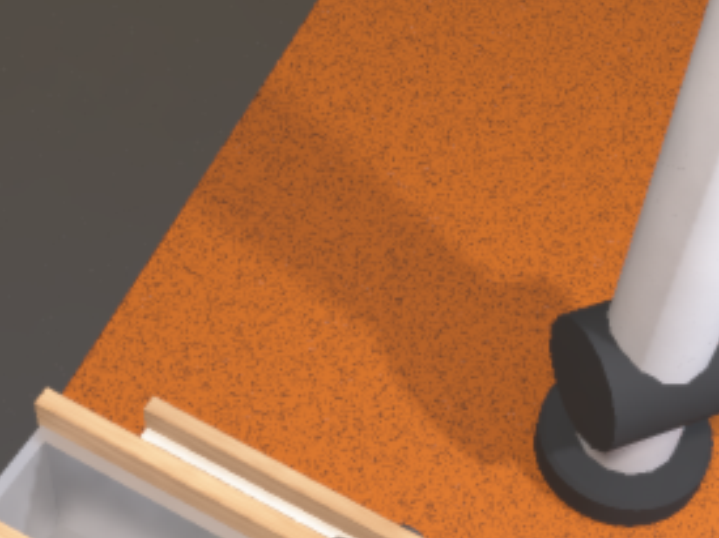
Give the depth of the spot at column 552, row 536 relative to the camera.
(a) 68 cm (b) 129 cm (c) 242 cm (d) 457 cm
(b) 129 cm
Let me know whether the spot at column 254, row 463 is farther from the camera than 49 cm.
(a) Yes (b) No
(a) Yes
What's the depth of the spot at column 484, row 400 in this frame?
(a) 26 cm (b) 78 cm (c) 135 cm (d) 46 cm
(c) 135 cm
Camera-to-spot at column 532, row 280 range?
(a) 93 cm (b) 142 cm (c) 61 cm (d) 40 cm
(b) 142 cm
